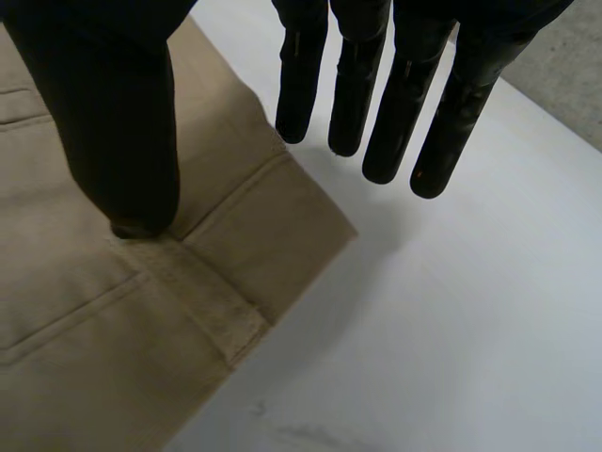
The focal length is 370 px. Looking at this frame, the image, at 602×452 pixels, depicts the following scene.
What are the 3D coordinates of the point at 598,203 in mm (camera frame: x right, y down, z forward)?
(250, -16, 305)

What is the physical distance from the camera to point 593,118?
438 millimetres

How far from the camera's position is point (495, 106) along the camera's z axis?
14.78 inches

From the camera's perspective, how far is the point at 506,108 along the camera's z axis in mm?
389

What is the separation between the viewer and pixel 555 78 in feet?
1.482

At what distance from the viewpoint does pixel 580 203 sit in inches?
11.31

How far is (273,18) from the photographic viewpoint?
0.932ft

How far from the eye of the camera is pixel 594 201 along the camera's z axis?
307 mm

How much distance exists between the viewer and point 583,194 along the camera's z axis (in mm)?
308

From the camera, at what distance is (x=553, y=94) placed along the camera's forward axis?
1.502ft
